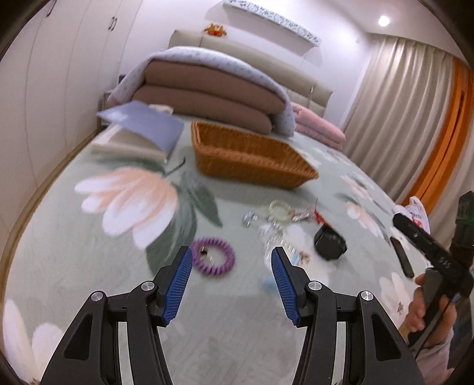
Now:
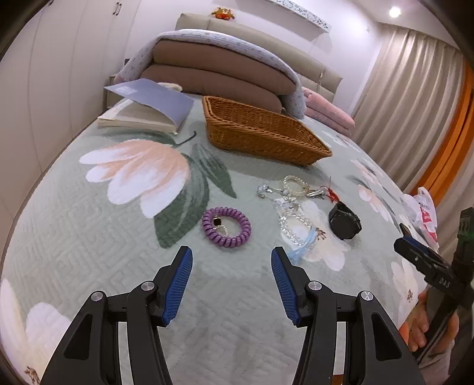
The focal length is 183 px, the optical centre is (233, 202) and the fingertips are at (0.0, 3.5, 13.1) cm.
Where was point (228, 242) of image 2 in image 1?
[214, 271]
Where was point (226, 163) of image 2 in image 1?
[214, 191]
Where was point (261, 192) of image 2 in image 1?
[247, 220]
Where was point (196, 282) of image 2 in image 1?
[185, 307]
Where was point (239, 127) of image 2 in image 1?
[226, 156]
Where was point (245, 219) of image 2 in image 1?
[230, 248]
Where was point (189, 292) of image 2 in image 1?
[179, 316]
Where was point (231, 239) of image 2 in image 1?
[216, 268]
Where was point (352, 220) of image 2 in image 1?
[336, 242]
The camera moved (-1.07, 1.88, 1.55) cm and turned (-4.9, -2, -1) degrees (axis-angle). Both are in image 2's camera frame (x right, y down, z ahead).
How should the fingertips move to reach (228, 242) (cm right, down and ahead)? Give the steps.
Match in image 1: (214, 271)
Lens distortion: too large to triangulate
Depth by eye ≈ 18.1 cm
Right of the camera = (x - centre x) · depth / focal length = (228 - 233) · 18.1 / 183 = -0.5 cm
Down from the camera = (y - centre y) · depth / focal length = (242 - 202) · 18.1 / 183 = 4.0 cm
Offset = (right, down, depth) - fingertips = (-0.5, 4.0, 18.1) - (0.0, 3.5, 13.1) = (-0.5, 0.5, 5.0) cm
Is that point where the fingertips would close? no
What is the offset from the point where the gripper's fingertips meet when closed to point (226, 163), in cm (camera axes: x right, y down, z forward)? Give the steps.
Match in image 1: (214, 191)
Lens distortion: too large to triangulate
Depth by eye ≈ 29.8 cm
Right of the camera ≈ -1.1 cm
Down from the camera ≈ -6.5 cm
Offset = (right, down, depth) - fingertips = (-1.1, -6.5, 29.8) - (0.0, 3.5, 13.1) = (-1.1, -10.0, 16.7) cm
Is that point where the fingertips would close? no
